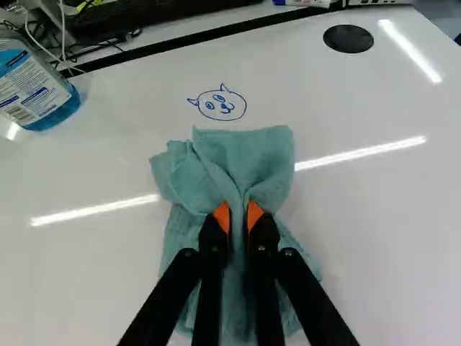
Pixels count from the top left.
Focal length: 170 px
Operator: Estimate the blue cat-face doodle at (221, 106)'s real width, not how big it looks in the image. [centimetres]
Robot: 7 cm
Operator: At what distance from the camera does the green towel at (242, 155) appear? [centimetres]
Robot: 18 cm
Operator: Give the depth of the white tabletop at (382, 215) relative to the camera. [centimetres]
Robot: 20 cm
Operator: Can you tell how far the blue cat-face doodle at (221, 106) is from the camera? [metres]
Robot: 0.28 m
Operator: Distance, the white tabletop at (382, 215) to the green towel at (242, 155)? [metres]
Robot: 0.18 m
